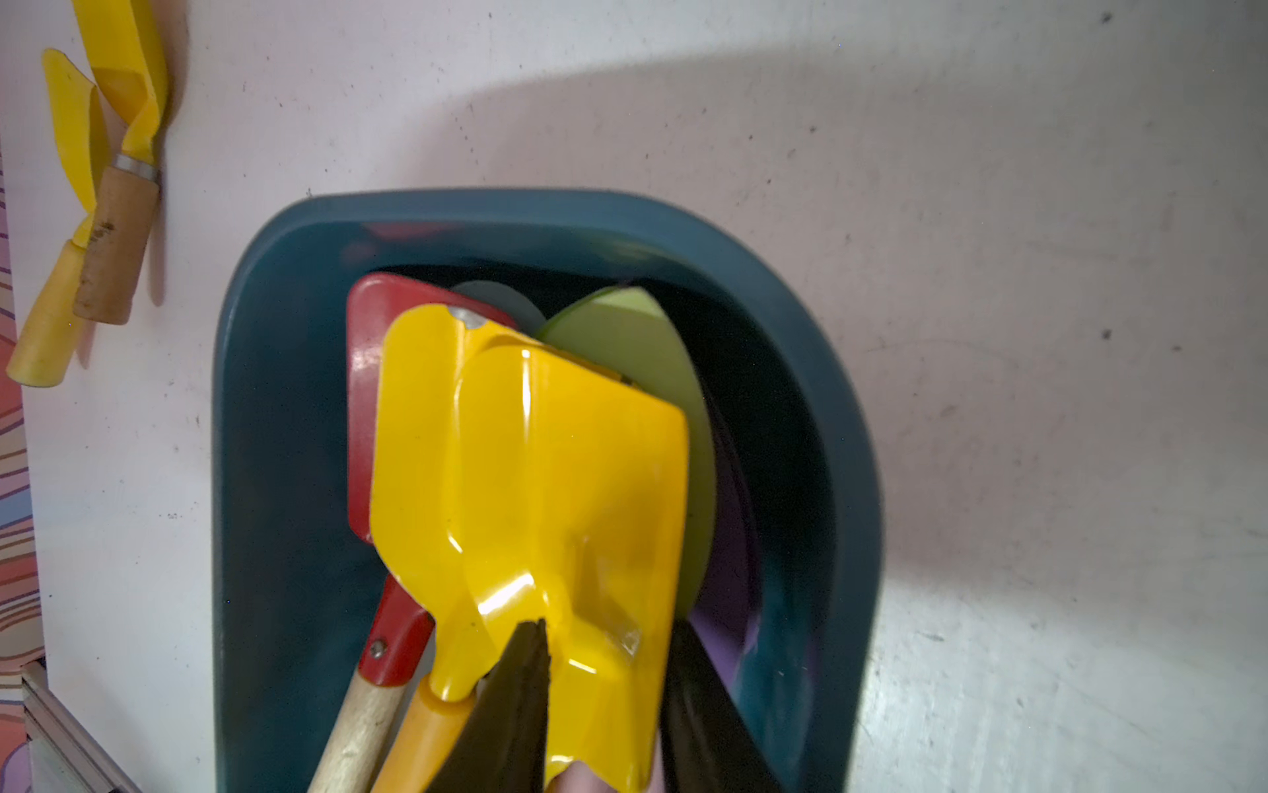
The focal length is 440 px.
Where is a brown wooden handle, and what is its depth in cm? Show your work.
Location: (125, 193)
Edge pixels: (97, 321), (132, 173)
Span in the image = √((132 − 97)² + (321 − 173)²) = 152 px
Actual span ≈ 8.0 cm
Distance from the camera = focal length × actual span / span in the image = 440 × 8.0 / 152 = 23.2 cm
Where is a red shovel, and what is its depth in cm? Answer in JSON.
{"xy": [385, 295], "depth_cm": 12.5}
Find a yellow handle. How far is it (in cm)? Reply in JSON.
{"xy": [433, 722], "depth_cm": 12.6}
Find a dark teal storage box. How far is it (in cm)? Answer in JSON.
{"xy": [297, 576], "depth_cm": 15.7}
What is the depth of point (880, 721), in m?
0.121
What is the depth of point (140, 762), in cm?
34.6
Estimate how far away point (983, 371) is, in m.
0.105
